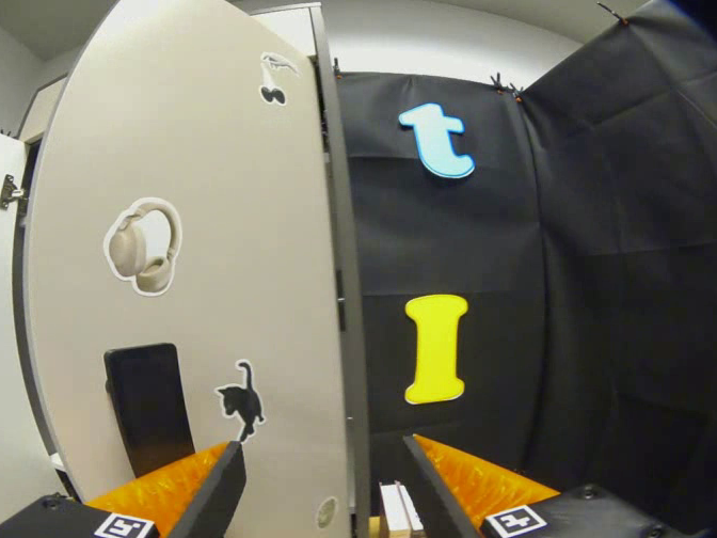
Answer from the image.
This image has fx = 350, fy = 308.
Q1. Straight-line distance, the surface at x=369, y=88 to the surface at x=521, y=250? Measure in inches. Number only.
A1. 27.7

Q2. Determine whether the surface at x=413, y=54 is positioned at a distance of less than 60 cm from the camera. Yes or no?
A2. no

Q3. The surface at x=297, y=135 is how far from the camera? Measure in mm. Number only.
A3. 290

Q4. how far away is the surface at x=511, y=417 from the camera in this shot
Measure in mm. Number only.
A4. 840

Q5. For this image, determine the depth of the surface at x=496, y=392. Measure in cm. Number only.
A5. 83.8

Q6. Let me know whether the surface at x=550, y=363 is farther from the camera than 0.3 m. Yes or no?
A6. yes

